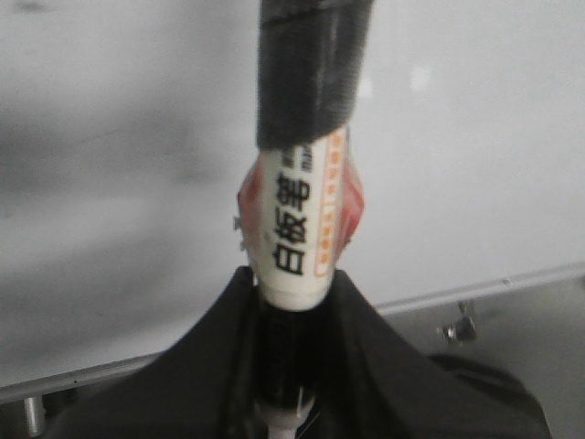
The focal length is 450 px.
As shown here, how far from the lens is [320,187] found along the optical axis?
0.081 m

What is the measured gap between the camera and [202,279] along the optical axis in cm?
24.4

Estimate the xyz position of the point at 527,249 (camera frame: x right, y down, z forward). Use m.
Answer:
(0.143, 0.030, 0.275)

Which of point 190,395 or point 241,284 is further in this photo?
point 241,284

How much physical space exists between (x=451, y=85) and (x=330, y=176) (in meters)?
0.115

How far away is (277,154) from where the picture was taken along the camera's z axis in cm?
8.0

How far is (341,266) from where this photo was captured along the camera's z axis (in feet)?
0.838

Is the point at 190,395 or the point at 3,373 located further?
the point at 3,373

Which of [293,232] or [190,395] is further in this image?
[293,232]

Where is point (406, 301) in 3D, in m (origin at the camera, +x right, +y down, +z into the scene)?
(0.076, 0.068, 0.301)

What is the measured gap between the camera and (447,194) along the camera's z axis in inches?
8.77

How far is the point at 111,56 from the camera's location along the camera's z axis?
143mm

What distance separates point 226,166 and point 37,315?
14.5cm

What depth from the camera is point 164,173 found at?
0.183 metres

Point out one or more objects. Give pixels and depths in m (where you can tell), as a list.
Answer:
- metal bracket (459, 326)
- whiteboard marker (297, 230): 0.085 m

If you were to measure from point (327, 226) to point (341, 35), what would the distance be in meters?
0.035

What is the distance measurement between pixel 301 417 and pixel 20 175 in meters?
0.138

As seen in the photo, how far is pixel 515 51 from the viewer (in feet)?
0.547
